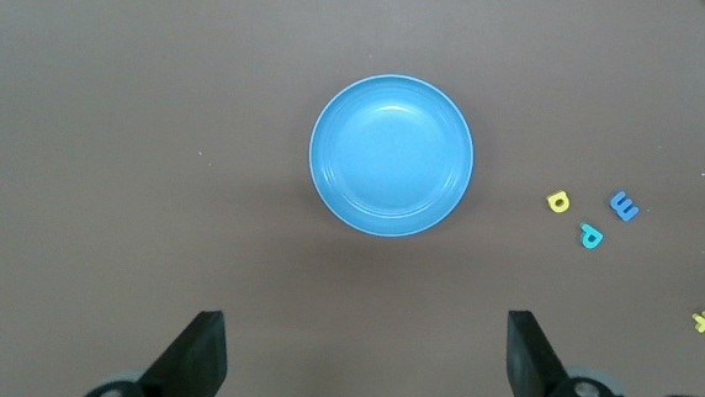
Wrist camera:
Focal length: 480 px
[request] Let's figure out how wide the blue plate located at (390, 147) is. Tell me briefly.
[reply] Just about 19.7 centimeters.
